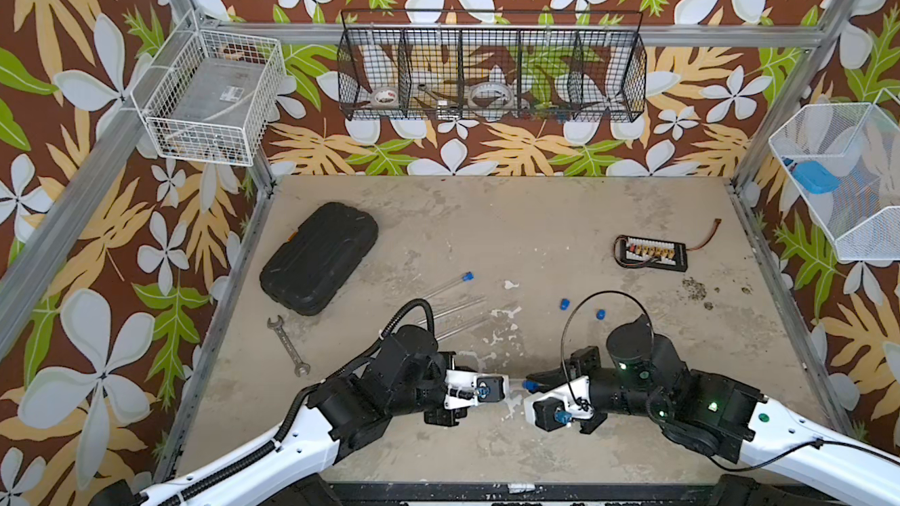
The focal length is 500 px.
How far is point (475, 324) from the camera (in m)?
0.980
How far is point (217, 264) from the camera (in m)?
1.062
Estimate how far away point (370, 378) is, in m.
0.616
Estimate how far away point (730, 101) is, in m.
1.097
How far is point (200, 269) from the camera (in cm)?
99.3
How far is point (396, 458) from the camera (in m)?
0.828
